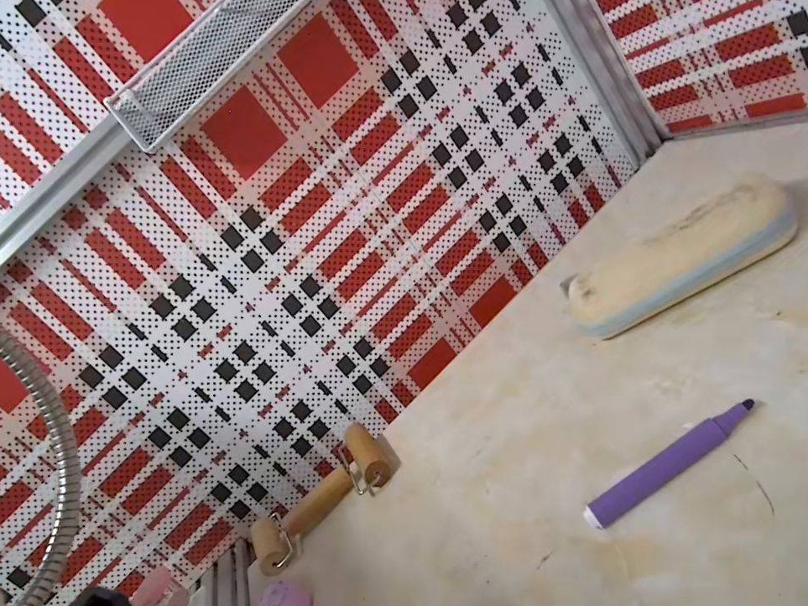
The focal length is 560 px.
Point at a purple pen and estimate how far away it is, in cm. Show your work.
Position in the image: (711, 431)
Edges: (588, 522), (754, 400)
Apparent size = sqrt((754 - 588)**2 + (522 - 400)**2) = 206 px
Actual size ~ 12.3 cm
Depth = focal length * actual size / apparent size = 560 * 12.3 / 206 = 33.4 cm
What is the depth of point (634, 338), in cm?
48.1
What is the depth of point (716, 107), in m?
0.666
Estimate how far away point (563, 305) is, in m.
0.593
